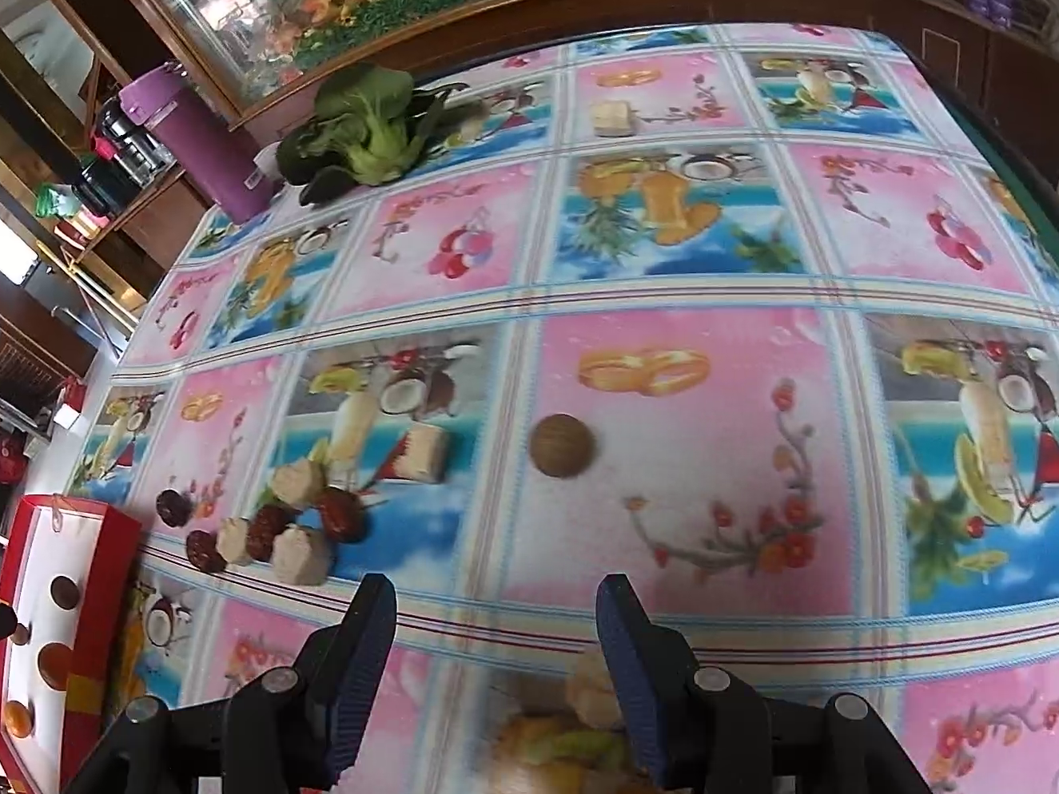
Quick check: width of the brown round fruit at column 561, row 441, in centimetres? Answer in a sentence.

The brown round fruit at column 561, row 441 is roughly 2.4cm across.

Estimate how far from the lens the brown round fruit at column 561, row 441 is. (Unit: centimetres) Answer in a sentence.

In camera coordinates, the brown round fruit at column 561, row 441 has a depth of 16.9cm.

